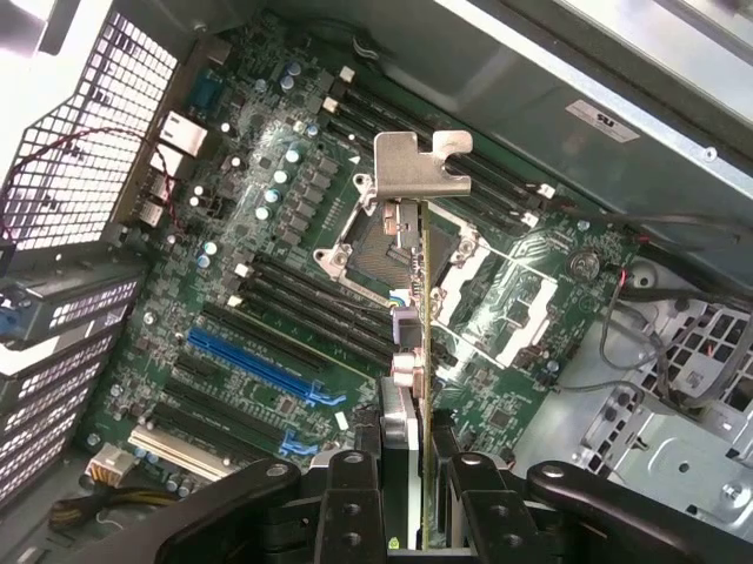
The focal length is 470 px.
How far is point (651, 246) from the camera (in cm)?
32.2
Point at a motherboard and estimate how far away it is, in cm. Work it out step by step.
Position in the image: (254, 351)
Endpoints: (139, 198), (526, 423)
Size in the image = sqrt((526 - 139)**2 + (423 - 198)**2) = 448 px
Physical size ~ 30.4 cm
Distance = focal length * physical size / size in the image = 470 * 30.4 / 448 = 31.9 cm
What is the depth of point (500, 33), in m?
0.15
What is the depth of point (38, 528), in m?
0.27
